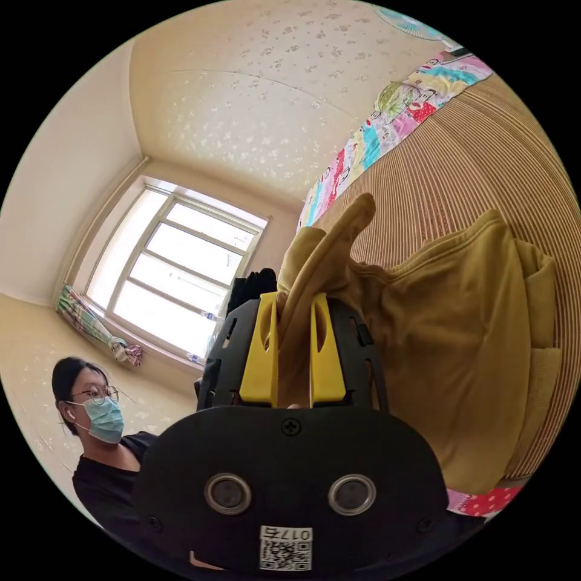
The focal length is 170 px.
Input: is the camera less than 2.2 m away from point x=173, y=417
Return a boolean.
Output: True
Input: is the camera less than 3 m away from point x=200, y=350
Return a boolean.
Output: True
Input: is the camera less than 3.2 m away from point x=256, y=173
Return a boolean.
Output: True
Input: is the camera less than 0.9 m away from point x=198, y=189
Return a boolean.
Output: False
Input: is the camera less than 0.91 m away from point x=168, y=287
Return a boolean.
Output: False
